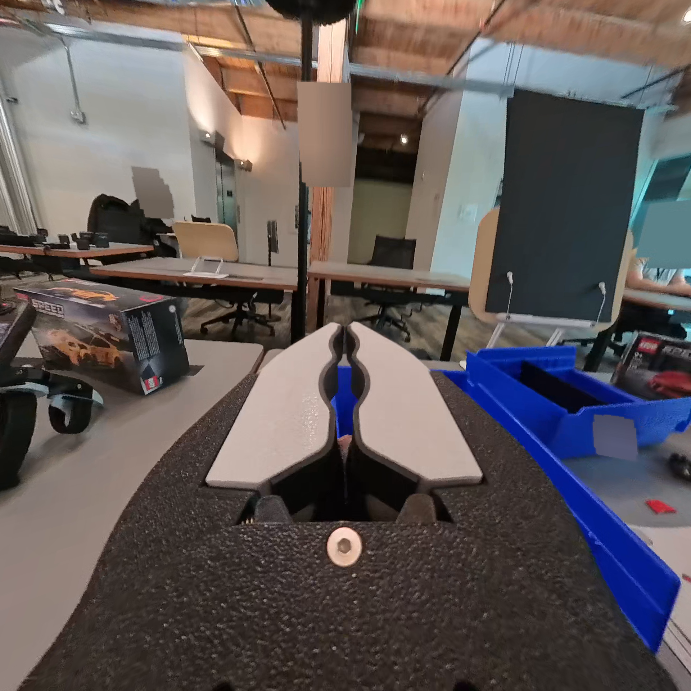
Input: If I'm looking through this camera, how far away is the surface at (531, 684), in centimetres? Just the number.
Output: 3.7
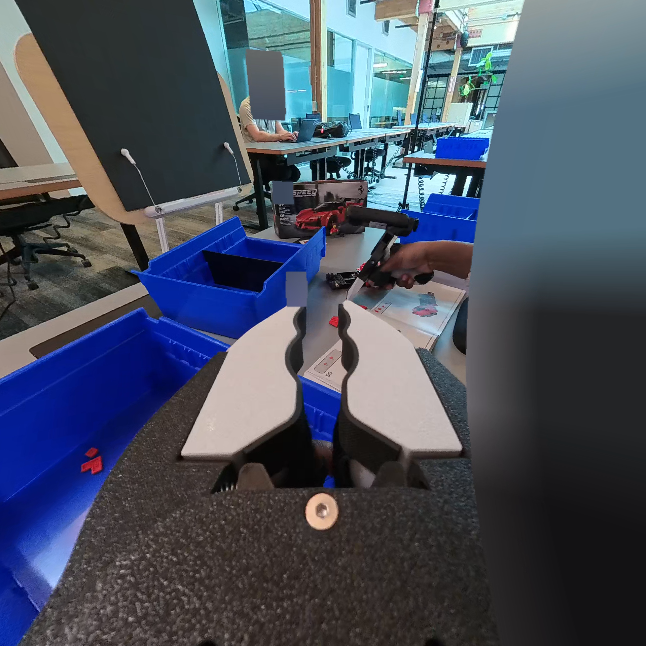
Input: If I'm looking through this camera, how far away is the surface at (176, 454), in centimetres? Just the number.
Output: 6.4
